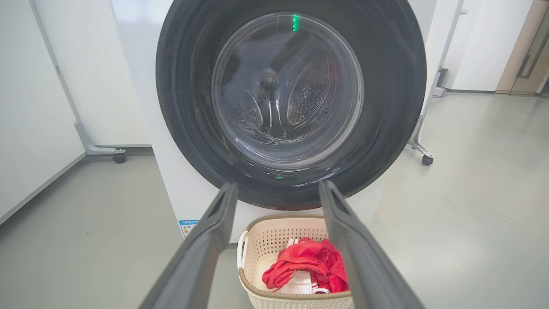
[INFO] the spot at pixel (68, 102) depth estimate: 89.9 cm.
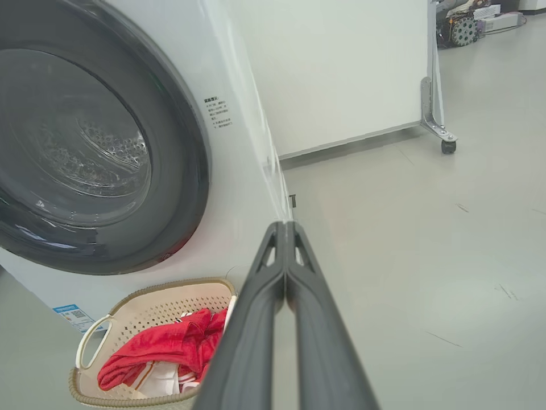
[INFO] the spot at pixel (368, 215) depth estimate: 79.0 cm.
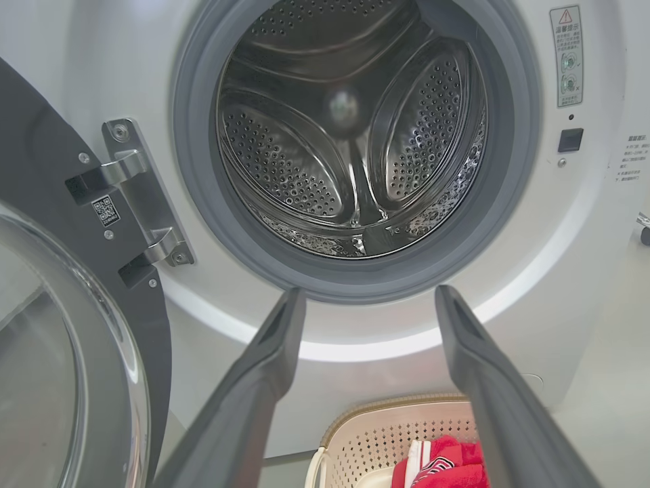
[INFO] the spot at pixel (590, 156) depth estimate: 28.1 cm.
